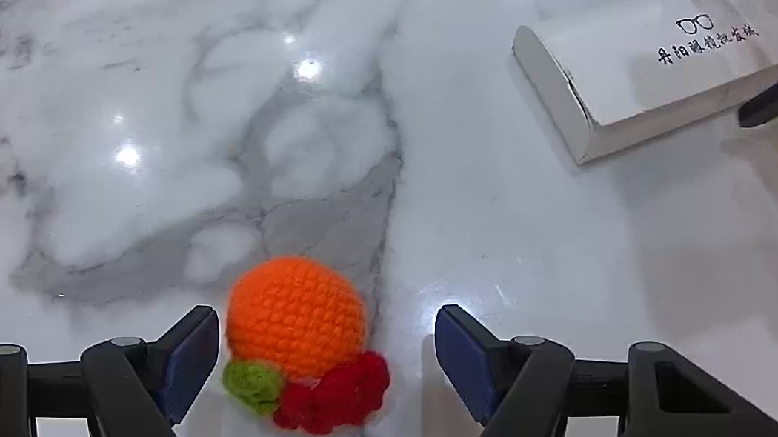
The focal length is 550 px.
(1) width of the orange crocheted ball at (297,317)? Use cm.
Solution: 3.8 cm.
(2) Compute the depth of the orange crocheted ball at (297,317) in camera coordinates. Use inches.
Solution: 5.6 in.
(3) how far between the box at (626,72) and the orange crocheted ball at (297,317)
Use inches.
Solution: 5.6 in.
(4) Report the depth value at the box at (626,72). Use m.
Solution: 0.174 m.
